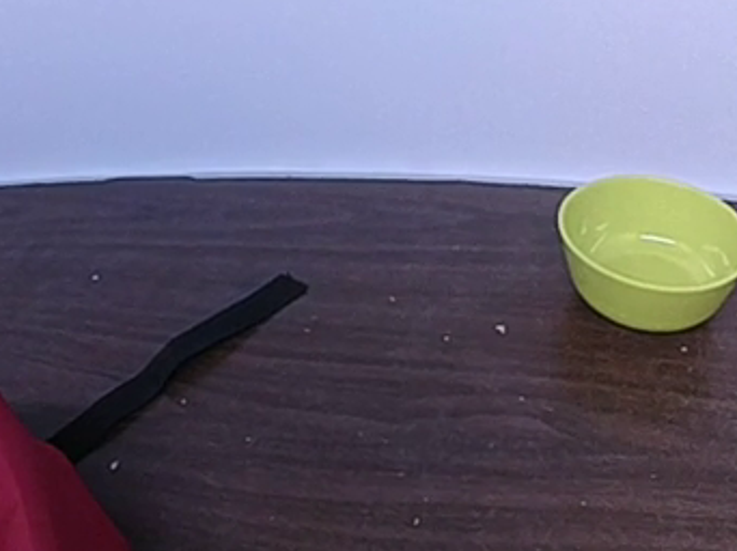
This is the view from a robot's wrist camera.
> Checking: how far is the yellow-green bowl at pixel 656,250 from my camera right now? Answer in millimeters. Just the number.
431
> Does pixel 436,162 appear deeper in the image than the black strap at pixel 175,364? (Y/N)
Y
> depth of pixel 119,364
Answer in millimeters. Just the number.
417
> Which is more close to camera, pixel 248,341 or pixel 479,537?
pixel 479,537
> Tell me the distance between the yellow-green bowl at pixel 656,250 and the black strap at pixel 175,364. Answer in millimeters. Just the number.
297
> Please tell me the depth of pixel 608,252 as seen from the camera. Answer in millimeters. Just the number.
431
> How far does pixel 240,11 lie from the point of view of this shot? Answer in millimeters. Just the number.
525
